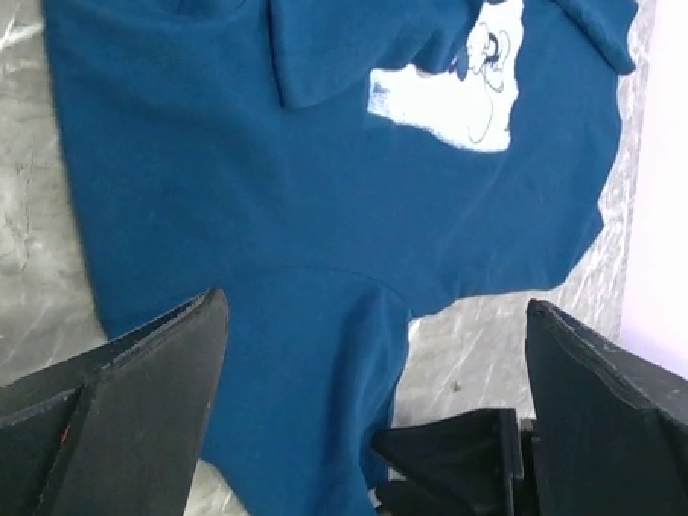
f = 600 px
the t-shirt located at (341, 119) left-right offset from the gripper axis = 27 mm to the left
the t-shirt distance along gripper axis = 177 mm
